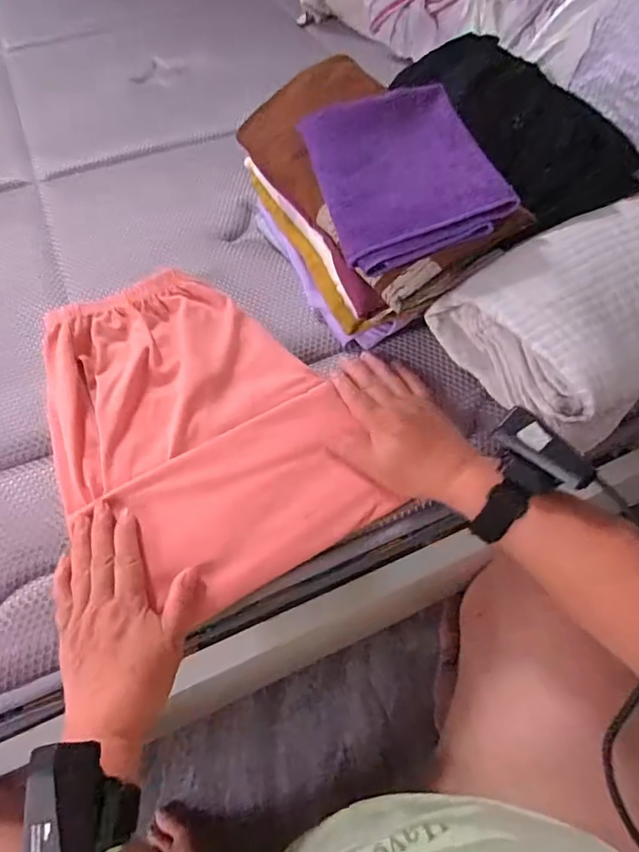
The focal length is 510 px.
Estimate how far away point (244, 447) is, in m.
0.430
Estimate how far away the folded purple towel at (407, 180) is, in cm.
44.2
